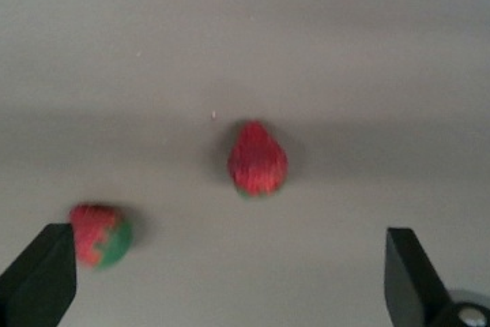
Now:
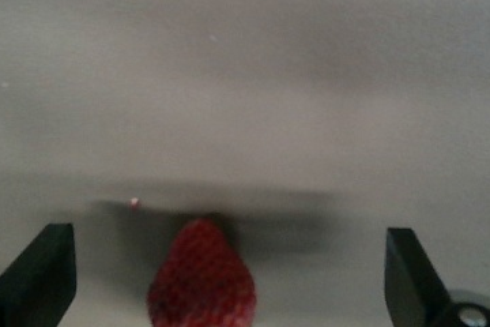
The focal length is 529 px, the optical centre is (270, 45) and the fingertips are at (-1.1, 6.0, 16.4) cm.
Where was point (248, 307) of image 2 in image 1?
[283, 165]
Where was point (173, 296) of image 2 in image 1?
[242, 160]
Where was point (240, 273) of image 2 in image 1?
[278, 148]
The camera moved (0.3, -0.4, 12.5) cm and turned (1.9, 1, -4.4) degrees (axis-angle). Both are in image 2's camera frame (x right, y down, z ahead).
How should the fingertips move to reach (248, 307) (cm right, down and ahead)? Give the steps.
Same point in image 1: (283, 165)
Lens distortion: small
Without the rotation = (283, 165) rotated by (-1.9, -1, 4.4) degrees = (264, 184)
Parallax in y = 184 - 307 = -123 px
Pixels from centre = 184 - 45 = 139 px
Depth = (focal length * move down - pixels from centre * move ahead) / parallax = (529 * (-0.4) - 139 * 12.5) / (-123) = (-211.6 - 1737.5) / (-123) = -1949.1 / (-123) = 15.8 cm
Right of the camera = (x - centre x) * depth / focal length = (248 - 270) * 15.8 / 529 = -0.7 cm
Down from the camera = (y - centre y) * depth / focal length = (307 - 45) * 15.8 / 529 = 7.8 cm
Offset = (right, down, depth) - fingertips = (-0.7, 7.8, 15.8) - (-1.1, 6.0, 16.4) = (0.4, 1.8, -0.6) cm
Would closing now pinch that exact spot? no
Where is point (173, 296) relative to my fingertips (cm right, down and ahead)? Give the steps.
Same point in image 1: (242, 160)
Lens distortion: small
Without the rotation = (242, 160) rotated by (-1.9, -1, 4.4) degrees = (223, 176)
Parallax in y = 176 - 296 = -120 px
Pixels from centre = 176 - 45 = 131 px
Depth = (focal length * move down - pixels from centre * move ahead) / parallax = (529 * (-0.4) - 131 * 12.5) / (-120) = (-211.6 - 1637.5) / (-120) = -1849.1 / (-120) = 15.4 cm
Right of the camera = (x - centre x) * depth / focal length = (173 - 270) * 15.4 / 529 = -2.8 cm
Down from the camera = (y - centre y) * depth / focal length = (296 - 45) * 15.4 / 529 = 7.3 cm
Offset = (right, down, depth) - fingertips = (-2.8, 7.3, 15.4) - (-1.1, 6.0, 16.4) = (-1.7, 1.3, -1.0) cm
Would closing now pinch that exact spot? maybe
